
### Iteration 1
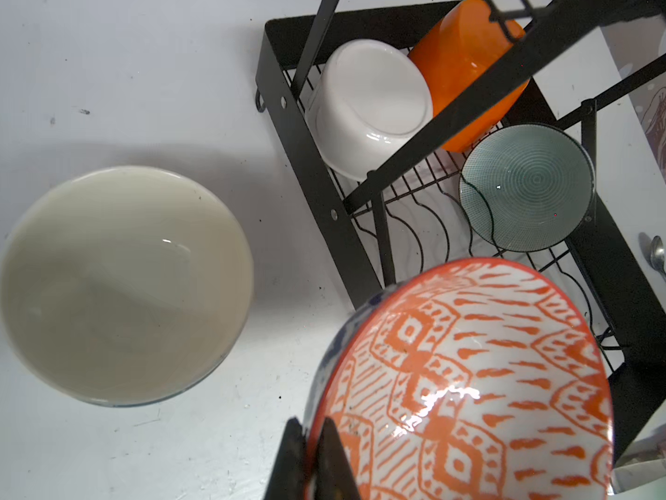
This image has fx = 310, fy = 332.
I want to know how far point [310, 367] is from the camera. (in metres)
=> 0.261 metres
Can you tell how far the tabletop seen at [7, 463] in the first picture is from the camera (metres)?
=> 0.178 metres
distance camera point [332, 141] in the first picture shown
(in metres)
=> 0.264 metres

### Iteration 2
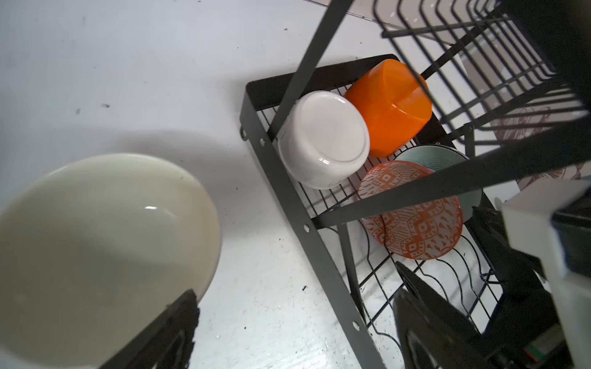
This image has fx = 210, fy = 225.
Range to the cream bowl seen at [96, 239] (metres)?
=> 0.151 metres
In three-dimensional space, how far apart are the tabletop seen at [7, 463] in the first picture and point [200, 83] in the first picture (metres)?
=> 0.301 metres

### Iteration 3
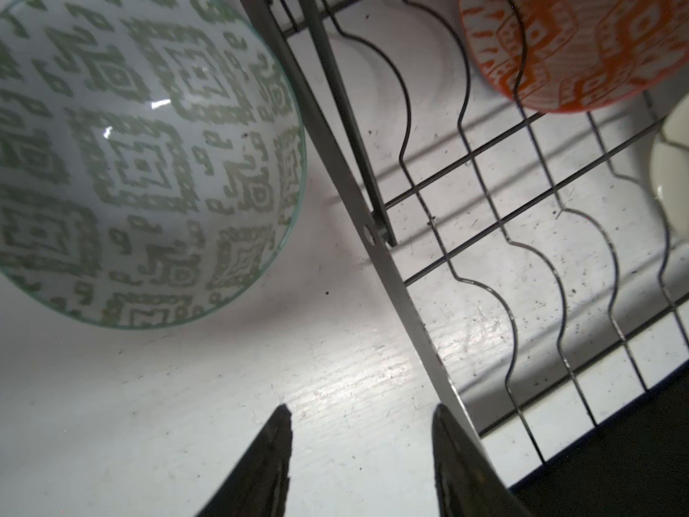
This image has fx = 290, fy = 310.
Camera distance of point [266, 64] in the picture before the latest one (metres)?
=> 0.328 metres
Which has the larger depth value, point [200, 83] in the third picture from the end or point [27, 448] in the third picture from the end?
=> point [200, 83] in the third picture from the end

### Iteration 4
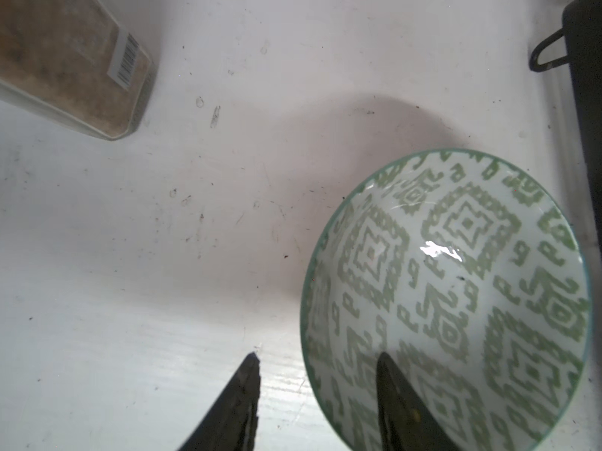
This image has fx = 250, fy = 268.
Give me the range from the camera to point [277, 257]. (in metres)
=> 0.144 metres
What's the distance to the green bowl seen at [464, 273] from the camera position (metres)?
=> 0.135 metres
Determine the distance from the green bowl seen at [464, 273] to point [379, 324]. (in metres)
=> 0.054 metres
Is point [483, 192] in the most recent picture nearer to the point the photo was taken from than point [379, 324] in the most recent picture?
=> yep
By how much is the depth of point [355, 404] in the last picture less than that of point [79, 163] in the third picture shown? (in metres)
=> 0.032 metres
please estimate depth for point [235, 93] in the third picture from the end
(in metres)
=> 0.292 metres
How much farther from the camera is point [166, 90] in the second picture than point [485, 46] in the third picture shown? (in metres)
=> 0.108 metres
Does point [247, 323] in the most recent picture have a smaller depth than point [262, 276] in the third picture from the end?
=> yep
